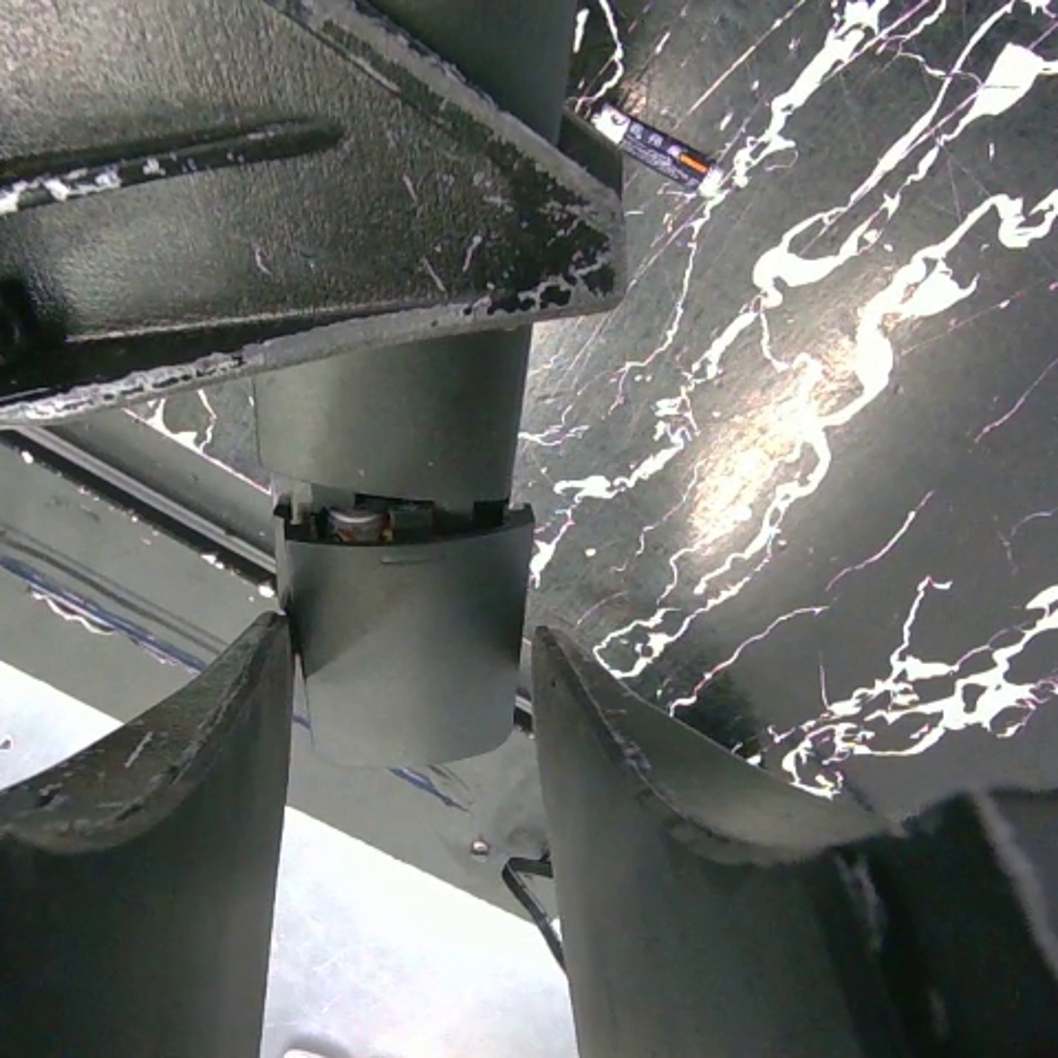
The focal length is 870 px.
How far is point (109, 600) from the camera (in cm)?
39.4
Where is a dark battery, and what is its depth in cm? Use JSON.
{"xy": [649, 144], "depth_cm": 26.0}
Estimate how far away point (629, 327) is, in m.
0.299
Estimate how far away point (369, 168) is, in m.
0.091
